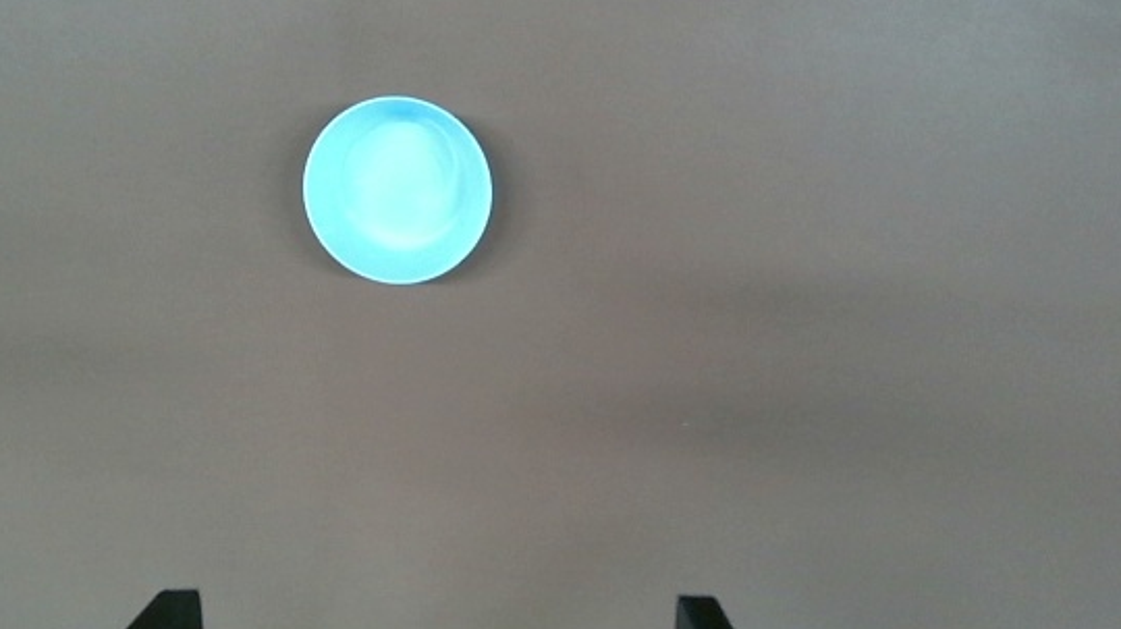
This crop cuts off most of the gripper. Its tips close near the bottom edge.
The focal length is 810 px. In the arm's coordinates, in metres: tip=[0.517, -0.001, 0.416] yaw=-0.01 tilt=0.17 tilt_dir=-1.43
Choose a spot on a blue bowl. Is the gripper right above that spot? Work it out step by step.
Blue bowl: pixel (399, 192)
Going straight down, the gripper lands at: (461, 244)
Gap right in the picture ≈ -0.042 m
Gap up in the picture ≈ 0.032 m
Picture right, in the arm's axes = (cos(yaw), sin(yaw)) = (cos(-0.01), sin(-0.01)) = (1.000, -0.010)
Picture up, in the arm's axes = (-sin(yaw), cos(yaw)) = (0.010, 1.000)
Move = gap right × picture right + gap up × picture up = -0.042 × (1.000, -0.010) + 0.032 × (0.010, 1.000) = (-0.042, 0.032) m
Target = tip + move = (0.517, -0.001) + (-0.042, 0.032) = (0.475, 0.031) m
Distance to move = √((-0.042)² + 0.032²) = 0.053 m
Lined up (within 0.02 m)? 0.053 ≥ 0.02, so no
